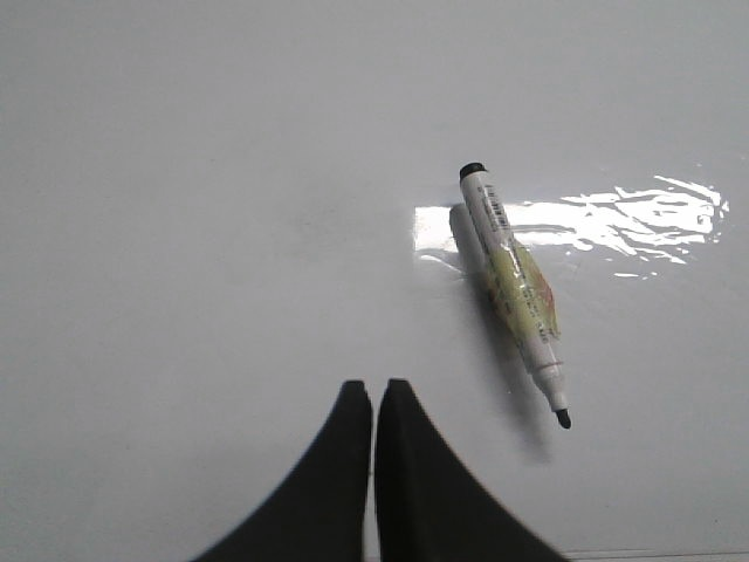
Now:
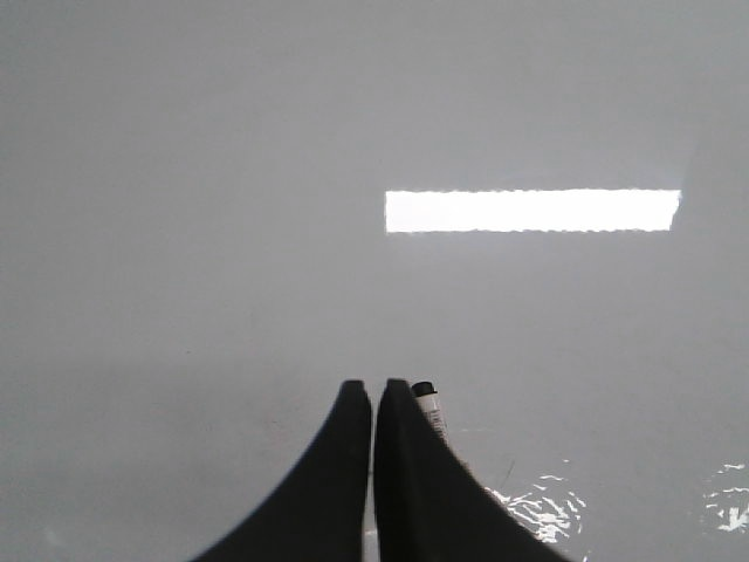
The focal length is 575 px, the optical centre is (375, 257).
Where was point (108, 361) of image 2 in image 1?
[129, 168]
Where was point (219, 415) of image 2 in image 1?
[249, 216]
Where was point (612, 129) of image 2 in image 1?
out of view
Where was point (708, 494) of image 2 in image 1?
out of view
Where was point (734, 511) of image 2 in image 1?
out of view
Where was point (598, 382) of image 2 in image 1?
[670, 177]
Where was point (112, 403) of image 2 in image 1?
[134, 206]
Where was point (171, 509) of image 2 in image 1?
[198, 306]
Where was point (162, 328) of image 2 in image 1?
[186, 137]
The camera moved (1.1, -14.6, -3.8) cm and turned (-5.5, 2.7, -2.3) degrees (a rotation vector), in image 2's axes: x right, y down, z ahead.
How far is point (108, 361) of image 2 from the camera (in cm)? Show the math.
Same point in image 1: (129, 168)
Lens distortion: small
With the camera's turn undone = (129, 168) rotated by (5.5, -2.7, 2.3) degrees = (96, 97)
Parallax in y = 97 - 361 = -264 px
Pixels from centre = 97 - 257 = -160 px
Depth = (focal length * move down - pixels from centre * move ahead) / parallax = (575 * (-14.6) - (-160) * (-3.8)) / (-264) = (-8395 - 608) / (-264) = -9003 / (-264) = 34.1 cm
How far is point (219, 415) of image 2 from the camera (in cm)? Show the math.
Same point in image 1: (249, 216)
Lens distortion: small
With the camera's turn undone = (249, 216) rotated by (5.5, -2.7, 2.3) degrees = (221, 153)
Parallax in y = 153 - 415 = -262 px
Pixels from centre = 153 - 257 = -104 px
Depth = (focal length * move down - pixels from centre * move ahead) / parallax = (575 * (-14.6) - (-104) * (-3.8)) / (-262) = (-8395 - 395.2) / (-262) = -8790.2 / (-262) = 33.6 cm
